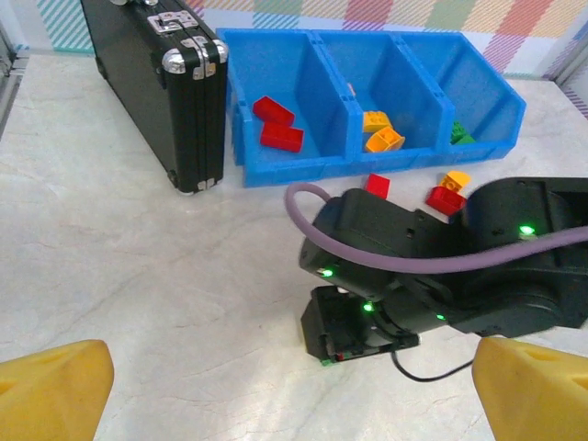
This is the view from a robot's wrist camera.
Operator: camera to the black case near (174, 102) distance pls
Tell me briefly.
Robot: Roughly 0.353 m.
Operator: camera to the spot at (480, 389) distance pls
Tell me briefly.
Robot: Roughly 0.091 m.
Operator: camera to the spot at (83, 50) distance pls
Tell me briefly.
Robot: Roughly 0.647 m.
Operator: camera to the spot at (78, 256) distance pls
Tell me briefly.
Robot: Roughly 0.420 m.
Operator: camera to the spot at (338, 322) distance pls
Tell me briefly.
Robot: Roughly 0.323 m.
